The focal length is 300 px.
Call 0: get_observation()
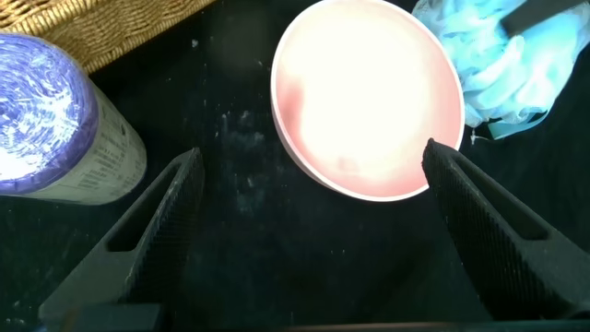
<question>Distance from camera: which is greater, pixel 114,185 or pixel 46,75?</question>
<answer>pixel 114,185</answer>
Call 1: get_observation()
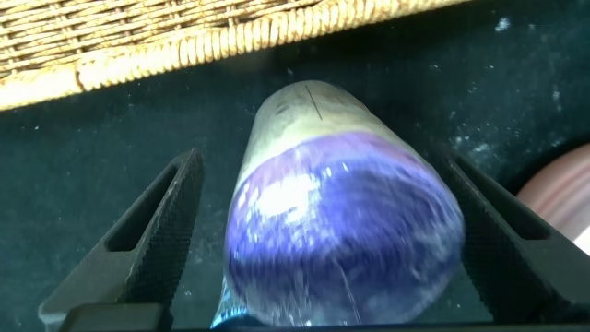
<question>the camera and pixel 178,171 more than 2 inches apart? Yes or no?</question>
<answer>yes</answer>
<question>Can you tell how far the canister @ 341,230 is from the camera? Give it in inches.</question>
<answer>2.8</answer>
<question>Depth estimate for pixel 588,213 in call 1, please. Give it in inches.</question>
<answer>5.2</answer>
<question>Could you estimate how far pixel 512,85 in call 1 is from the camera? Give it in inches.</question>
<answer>6.8</answer>
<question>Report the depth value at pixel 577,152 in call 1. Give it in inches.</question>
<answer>6.5</answer>
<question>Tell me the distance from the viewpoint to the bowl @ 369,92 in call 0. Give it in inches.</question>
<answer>10.5</answer>
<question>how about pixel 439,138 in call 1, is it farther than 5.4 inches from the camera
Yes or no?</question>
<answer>yes</answer>
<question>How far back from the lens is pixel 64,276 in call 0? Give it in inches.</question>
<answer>7.8</answer>
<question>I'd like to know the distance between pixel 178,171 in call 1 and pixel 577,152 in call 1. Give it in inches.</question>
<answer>8.2</answer>
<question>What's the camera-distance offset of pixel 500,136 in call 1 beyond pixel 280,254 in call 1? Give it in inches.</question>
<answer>4.4</answer>
